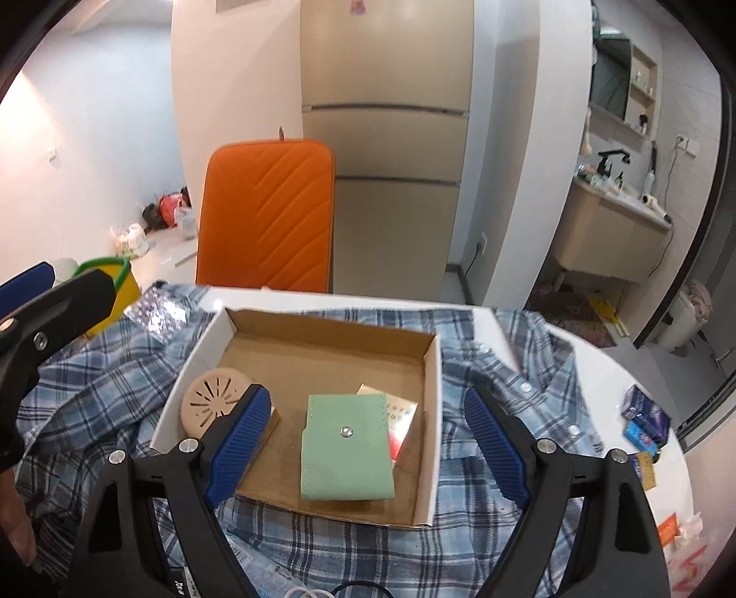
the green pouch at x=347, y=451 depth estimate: 0.201 metres
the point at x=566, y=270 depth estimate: 1.471 metres
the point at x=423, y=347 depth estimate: 0.289 metres
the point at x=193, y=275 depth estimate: 1.652 metres
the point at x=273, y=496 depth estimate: 0.193 metres
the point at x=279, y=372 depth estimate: 0.284 metres
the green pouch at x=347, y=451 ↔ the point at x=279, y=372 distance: 0.122 metres
